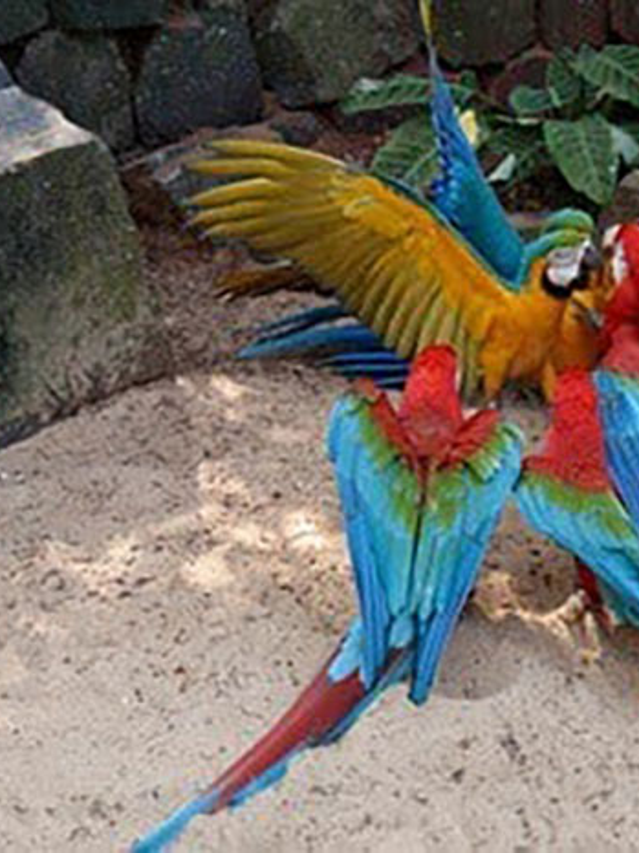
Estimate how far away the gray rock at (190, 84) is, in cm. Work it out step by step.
Edges: (133, 101), (260, 70)
Physical size ≈ 28.6 cm
Size in pixels = sqrt((260 - 133)^2 + (101 - 70)^2) = 131 px
Focal length ≈ 1740 px
Distance from the camera = focal length * physical size / size in pixels = 1740 * 28.6 / 131 = 379.9 cm
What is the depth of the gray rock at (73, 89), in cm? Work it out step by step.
Edges: (21, 54), (134, 133)
Physical size ≈ 29.2 cm
Size in pixels = sqrt((134 - 21)^2 + (133 - 54)^2) = 138 px
Distance from the camera = focal length * physical size / size in pixels = 1740 * 29.2 / 138 = 368.2 cm
